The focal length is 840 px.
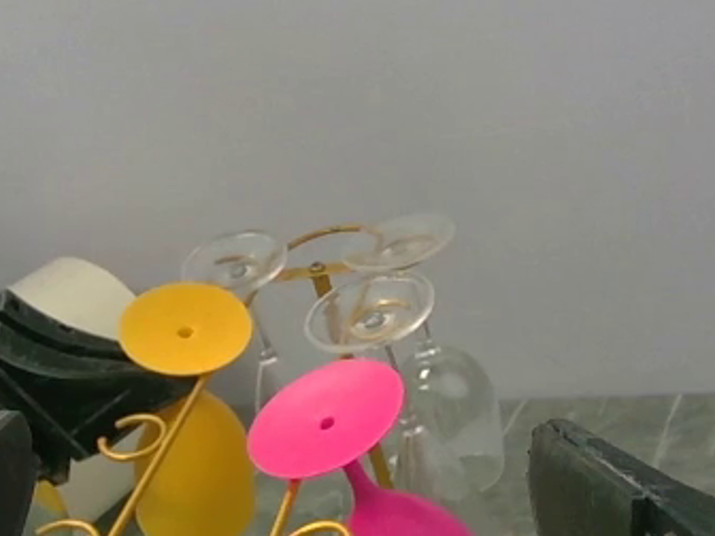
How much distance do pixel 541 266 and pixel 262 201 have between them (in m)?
0.274

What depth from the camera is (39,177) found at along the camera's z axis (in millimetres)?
865

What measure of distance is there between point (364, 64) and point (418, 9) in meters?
0.065

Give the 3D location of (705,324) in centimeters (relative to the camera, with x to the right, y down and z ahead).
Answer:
(32.3, 5.3, 79.3)

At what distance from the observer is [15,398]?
432 millimetres

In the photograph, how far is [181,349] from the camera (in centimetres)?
45.7

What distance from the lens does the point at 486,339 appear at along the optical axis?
2.813 feet

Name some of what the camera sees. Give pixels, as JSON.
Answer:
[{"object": "orange glass", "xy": [190, 454]}]

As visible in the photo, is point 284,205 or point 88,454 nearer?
point 88,454

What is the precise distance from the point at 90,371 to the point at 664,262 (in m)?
0.534

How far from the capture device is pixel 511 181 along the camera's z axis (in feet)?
2.493

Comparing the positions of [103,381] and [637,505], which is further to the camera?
[103,381]

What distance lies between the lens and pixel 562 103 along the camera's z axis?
711 millimetres

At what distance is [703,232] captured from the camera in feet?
2.446

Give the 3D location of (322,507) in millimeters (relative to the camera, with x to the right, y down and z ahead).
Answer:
(-34, 234, 803)

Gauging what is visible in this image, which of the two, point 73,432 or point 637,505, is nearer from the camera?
point 637,505

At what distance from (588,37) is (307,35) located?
0.229 meters

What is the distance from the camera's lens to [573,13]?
0.672 metres
